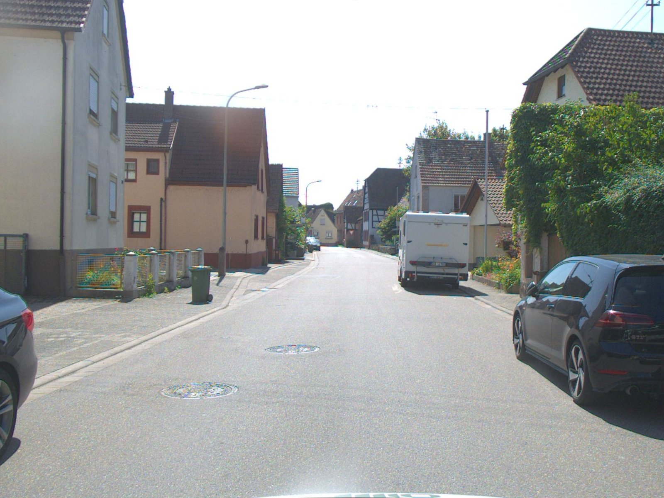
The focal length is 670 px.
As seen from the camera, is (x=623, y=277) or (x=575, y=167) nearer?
(x=623, y=277)

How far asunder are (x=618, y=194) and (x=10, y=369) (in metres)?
9.67

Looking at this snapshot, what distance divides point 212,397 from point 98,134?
15350 mm

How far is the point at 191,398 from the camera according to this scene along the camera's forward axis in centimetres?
696

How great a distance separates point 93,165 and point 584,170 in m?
13.6

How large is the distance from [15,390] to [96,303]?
11976mm

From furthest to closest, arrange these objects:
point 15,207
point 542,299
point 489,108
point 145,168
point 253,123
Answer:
point 253,123
point 145,168
point 489,108
point 15,207
point 542,299

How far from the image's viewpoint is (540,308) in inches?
325

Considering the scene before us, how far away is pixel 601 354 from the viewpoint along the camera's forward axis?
241 inches

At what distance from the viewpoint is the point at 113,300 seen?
17.2 m

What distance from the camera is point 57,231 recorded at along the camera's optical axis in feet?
57.4

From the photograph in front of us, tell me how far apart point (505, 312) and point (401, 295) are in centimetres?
529

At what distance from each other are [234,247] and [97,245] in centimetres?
1682

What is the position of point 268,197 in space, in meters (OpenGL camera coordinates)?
(-4.57, 3.54, -48.74)

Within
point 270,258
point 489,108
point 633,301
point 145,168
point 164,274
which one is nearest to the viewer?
point 633,301

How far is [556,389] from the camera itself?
23.8 feet

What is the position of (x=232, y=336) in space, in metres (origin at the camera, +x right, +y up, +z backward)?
(-1.71, -1.43, -11.53)

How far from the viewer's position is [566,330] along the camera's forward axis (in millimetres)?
7120

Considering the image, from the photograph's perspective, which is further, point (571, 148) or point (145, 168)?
point (145, 168)

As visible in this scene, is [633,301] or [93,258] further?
[93,258]

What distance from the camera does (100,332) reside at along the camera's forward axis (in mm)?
11784

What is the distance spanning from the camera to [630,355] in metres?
6.00

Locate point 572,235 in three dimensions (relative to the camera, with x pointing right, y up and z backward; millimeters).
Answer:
(5187, 284, -14331)
